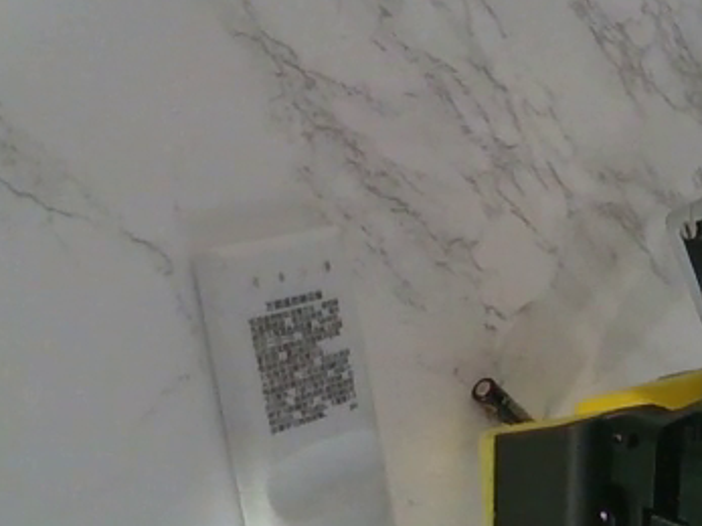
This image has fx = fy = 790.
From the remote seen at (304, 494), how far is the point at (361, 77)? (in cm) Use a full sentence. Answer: distance from the remote seen at (304, 494) to the point at (361, 77) is roughly 14.3 centimetres
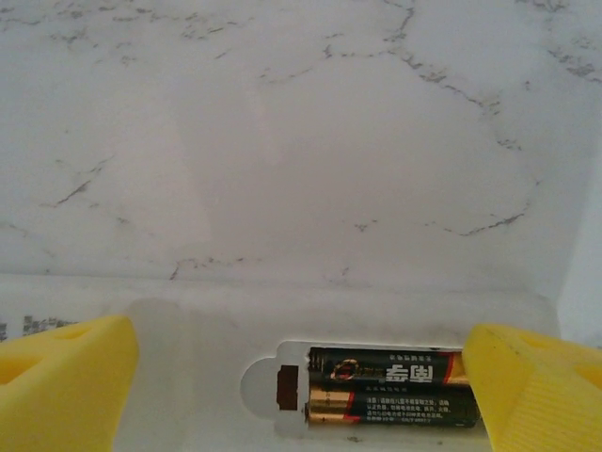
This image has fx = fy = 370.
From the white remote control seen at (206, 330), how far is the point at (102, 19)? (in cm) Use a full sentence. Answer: distance from the white remote control seen at (206, 330) to the point at (102, 19) is roughly 9.5 centimetres
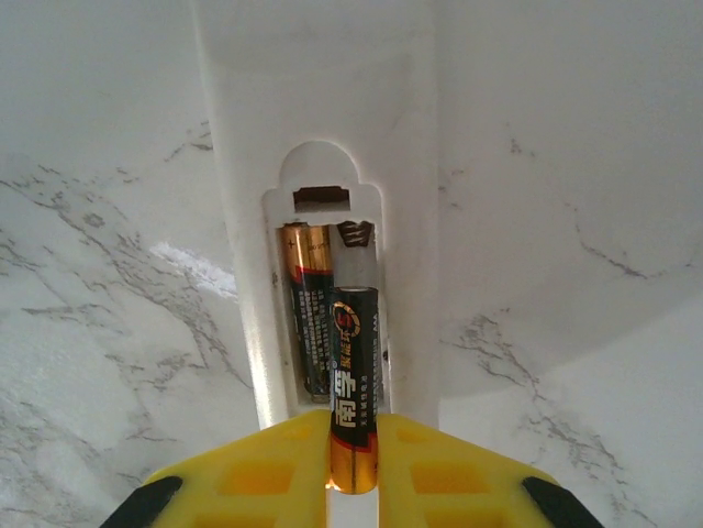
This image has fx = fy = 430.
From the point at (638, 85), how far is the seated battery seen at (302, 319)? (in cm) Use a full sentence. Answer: distance from the point at (638, 85) to the seated battery seen at (302, 319) is roughly 9.1 centimetres
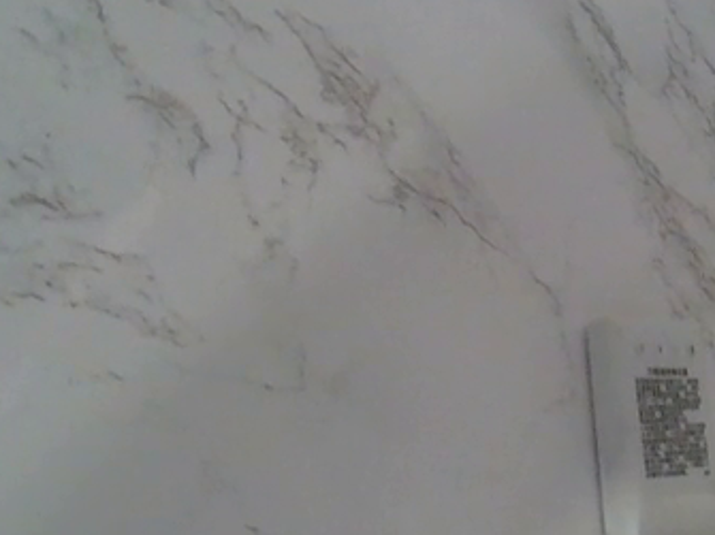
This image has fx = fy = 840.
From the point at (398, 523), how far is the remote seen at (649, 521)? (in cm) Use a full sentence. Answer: distance from the point at (398, 523) to the remote seen at (649, 521) is roughly 8.7 centimetres
